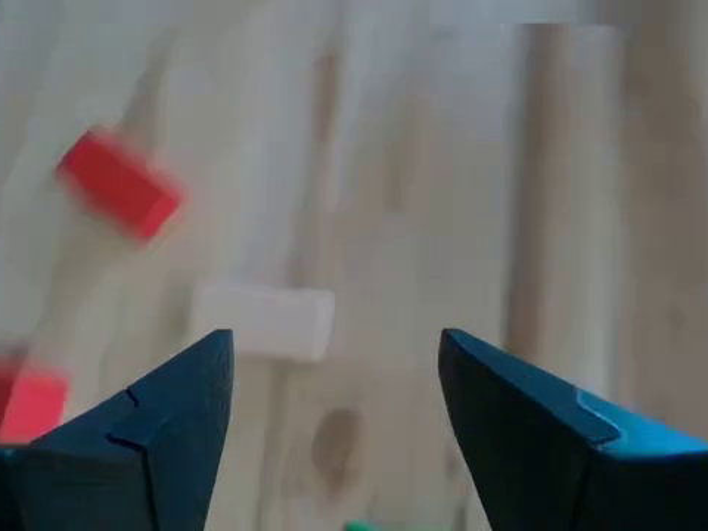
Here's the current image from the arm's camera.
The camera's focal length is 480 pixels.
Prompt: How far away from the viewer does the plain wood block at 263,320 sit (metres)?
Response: 0.210

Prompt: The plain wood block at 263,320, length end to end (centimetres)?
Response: 6.2

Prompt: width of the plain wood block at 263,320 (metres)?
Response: 0.032

